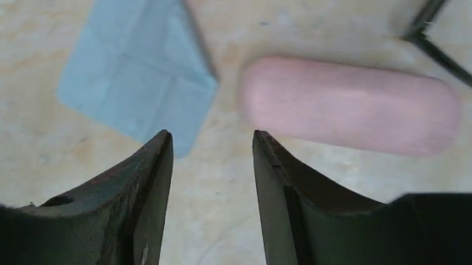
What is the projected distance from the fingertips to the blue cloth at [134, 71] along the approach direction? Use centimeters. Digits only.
12.3

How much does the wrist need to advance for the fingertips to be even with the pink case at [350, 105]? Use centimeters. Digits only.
6.3

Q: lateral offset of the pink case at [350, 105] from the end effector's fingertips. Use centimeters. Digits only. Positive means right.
+9.4

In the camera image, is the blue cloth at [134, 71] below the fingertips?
no

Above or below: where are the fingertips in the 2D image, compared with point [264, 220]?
above

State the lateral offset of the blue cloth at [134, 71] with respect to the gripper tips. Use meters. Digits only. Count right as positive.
-0.074

